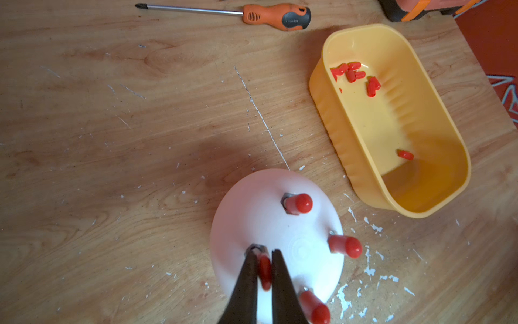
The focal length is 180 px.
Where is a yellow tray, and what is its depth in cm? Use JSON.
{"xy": [403, 119], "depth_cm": 30.8}
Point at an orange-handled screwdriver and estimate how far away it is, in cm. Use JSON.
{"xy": [288, 17], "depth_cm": 28.4}
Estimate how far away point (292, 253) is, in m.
0.116
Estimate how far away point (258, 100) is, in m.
0.268
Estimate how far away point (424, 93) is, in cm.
27.9
